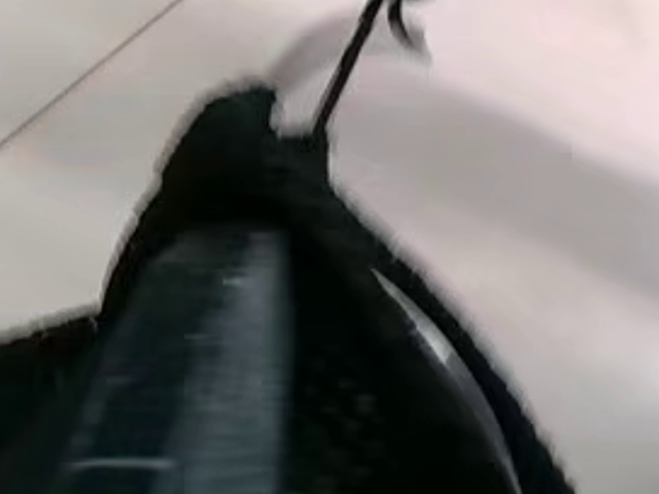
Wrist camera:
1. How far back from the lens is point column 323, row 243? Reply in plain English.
Measured from the camera, point column 323, row 243 is 0.095 meters away.
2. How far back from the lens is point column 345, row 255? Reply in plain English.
Measured from the camera, point column 345, row 255 is 0.095 meters away.
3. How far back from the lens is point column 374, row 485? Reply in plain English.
Measured from the camera, point column 374, row 485 is 0.103 meters away.
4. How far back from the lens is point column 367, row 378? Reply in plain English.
Measured from the camera, point column 367, row 378 is 0.097 meters away.
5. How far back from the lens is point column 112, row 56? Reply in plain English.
Measured from the camera, point column 112, row 56 is 0.363 meters away.
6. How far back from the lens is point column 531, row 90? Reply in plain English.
Measured from the camera, point column 531, row 90 is 0.428 meters away.
